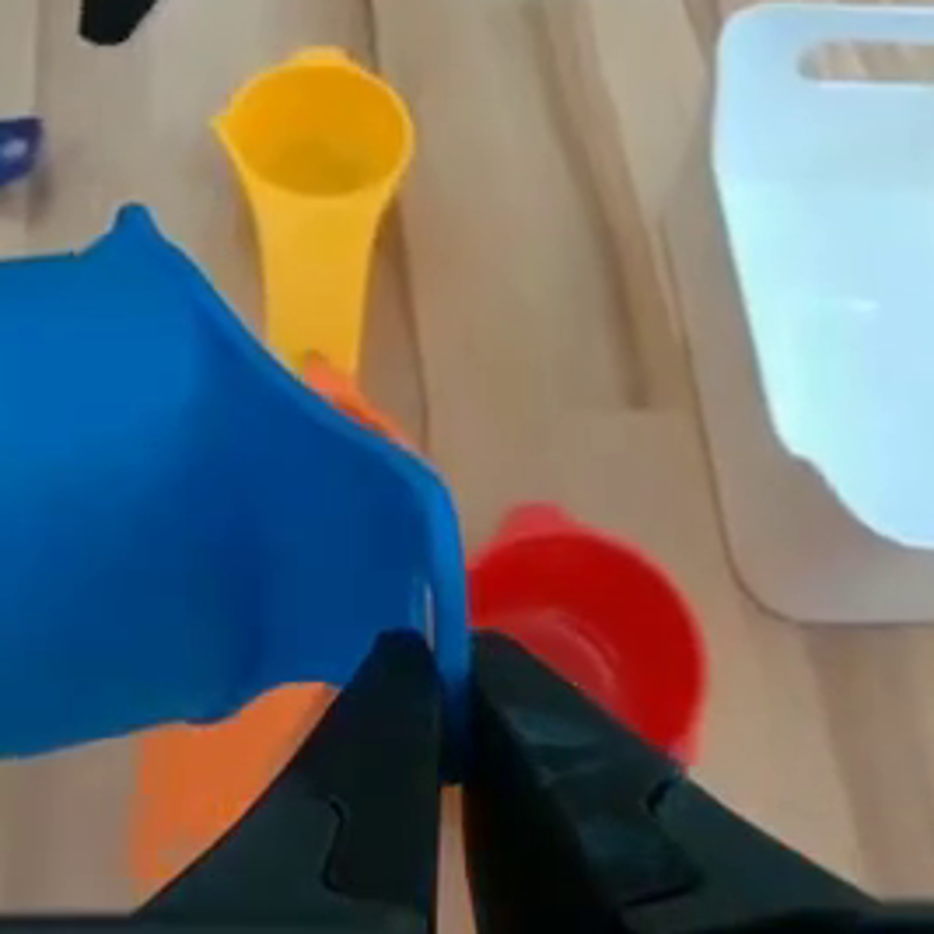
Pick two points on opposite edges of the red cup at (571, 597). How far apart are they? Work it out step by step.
Actual span: about 6.9 cm
Edge pixels: (490, 542), (704, 687)
Span in pixels = sqrt((704 - 490)^2 + (687 - 542)^2) = 258 px
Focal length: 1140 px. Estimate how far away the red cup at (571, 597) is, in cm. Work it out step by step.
Distance = focal length * actual span / span in pixels = 1140 * 6.9 / 258 = 30.5 cm
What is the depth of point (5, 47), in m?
0.44
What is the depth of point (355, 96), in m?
0.41
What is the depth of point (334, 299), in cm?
36.8
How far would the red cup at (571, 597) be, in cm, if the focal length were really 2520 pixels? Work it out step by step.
Distance = focal length * actual span / span in pixels = 2520 * 6.9 / 258 = 67.4 cm
